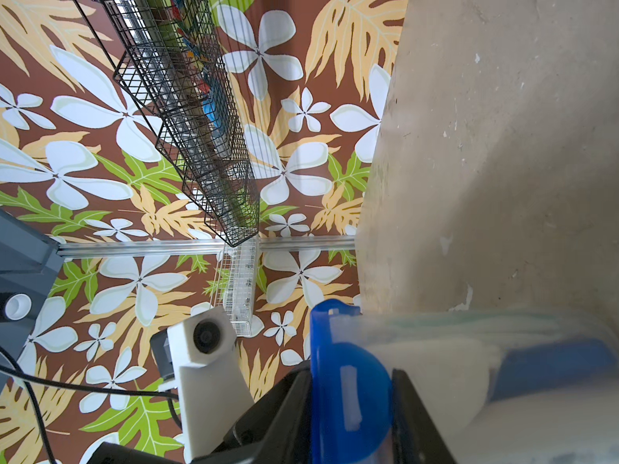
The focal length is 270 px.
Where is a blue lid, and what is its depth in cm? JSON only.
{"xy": [341, 446], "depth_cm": 7.8}
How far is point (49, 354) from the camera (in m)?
0.72
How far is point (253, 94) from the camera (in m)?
0.50
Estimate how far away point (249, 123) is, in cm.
55.4
